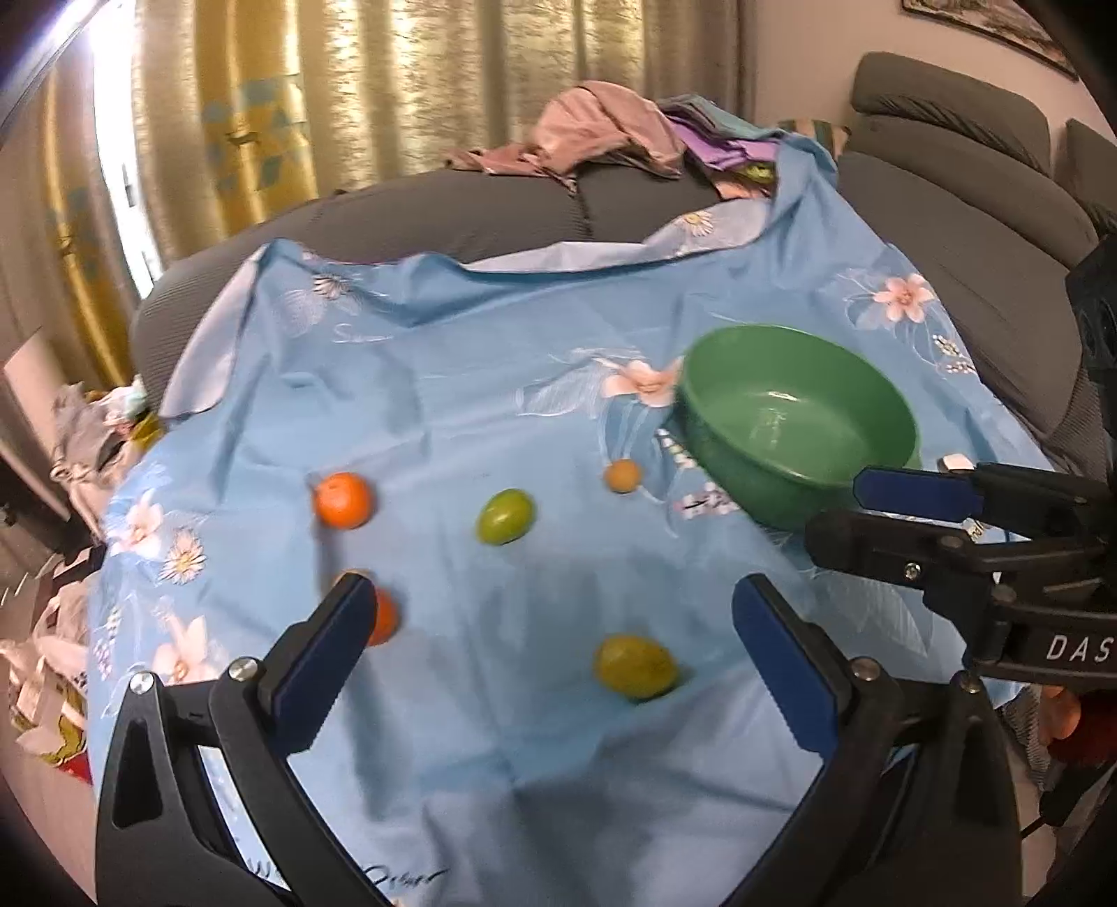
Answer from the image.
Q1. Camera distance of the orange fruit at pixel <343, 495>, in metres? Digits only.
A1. 0.294

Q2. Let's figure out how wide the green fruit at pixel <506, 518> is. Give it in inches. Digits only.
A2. 1.8

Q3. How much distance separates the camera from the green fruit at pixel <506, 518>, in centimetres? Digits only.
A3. 28.6

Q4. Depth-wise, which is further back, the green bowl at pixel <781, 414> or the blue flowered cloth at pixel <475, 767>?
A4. green bowl

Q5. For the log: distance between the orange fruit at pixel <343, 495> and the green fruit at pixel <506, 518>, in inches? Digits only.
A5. 5.1

